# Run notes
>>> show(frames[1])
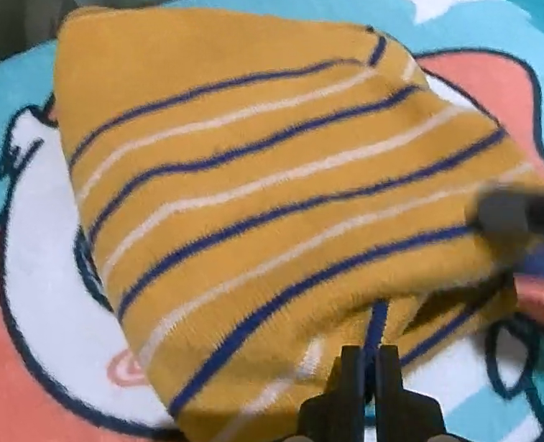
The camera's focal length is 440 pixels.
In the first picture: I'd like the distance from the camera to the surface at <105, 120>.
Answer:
20.3 cm
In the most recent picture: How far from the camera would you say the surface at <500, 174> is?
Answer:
18.9 cm
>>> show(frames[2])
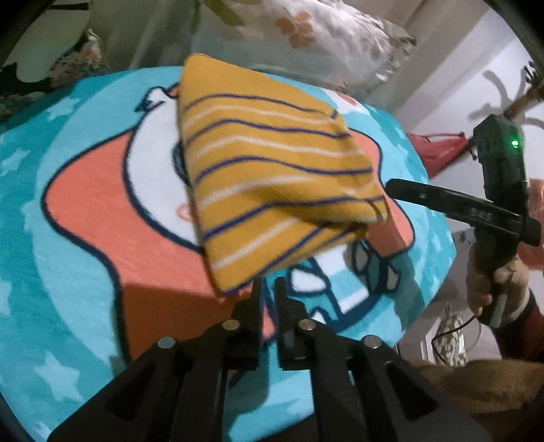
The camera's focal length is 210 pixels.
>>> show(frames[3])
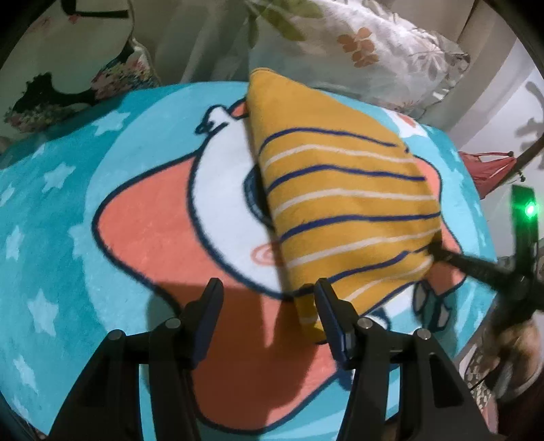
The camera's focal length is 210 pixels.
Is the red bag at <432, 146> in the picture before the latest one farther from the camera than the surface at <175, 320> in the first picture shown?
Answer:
yep
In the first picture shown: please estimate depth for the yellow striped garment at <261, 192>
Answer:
18.5 cm
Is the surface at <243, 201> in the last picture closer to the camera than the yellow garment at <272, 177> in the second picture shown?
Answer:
nope
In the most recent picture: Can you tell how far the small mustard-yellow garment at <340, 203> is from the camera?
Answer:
14.5 cm
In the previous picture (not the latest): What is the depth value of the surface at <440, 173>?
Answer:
76.4 cm
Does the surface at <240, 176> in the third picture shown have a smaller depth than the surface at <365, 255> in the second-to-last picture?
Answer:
yep
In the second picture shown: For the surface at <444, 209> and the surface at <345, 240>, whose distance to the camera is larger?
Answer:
the surface at <345, 240>
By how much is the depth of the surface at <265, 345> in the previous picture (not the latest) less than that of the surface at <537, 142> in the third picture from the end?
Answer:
13.1 cm
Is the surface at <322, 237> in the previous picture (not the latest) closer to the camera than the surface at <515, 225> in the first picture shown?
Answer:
nope
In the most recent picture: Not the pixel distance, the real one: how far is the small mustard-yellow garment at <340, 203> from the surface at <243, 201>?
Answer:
8.9 cm
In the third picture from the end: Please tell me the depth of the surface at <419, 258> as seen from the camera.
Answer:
16.9 cm
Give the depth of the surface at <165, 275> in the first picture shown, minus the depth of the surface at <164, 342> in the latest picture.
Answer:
10.7 cm
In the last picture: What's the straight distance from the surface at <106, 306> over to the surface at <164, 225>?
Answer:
9.2 cm
